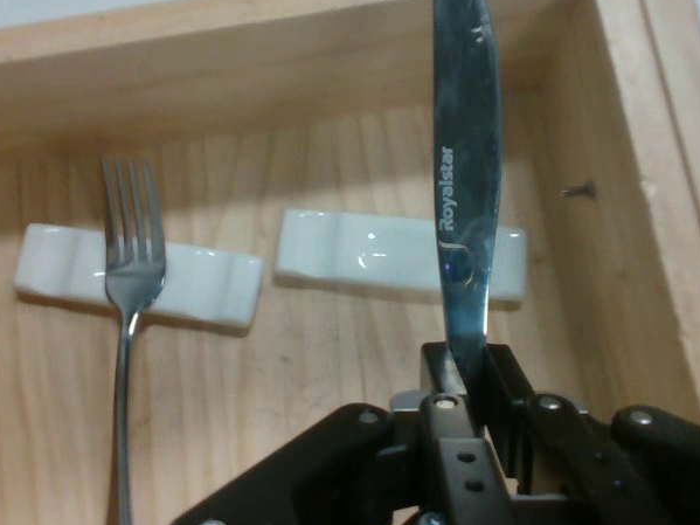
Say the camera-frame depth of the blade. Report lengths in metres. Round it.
The blade appears at a camera distance of 0.17 m.

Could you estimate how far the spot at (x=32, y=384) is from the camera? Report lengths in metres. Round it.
Along the camera's viewing axis, the spot at (x=32, y=384) is 0.32 m out.

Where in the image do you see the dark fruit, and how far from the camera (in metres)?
I don't see the dark fruit anywhere in the frame.

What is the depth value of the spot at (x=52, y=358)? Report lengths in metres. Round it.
Along the camera's viewing axis, the spot at (x=52, y=358) is 0.32 m out.

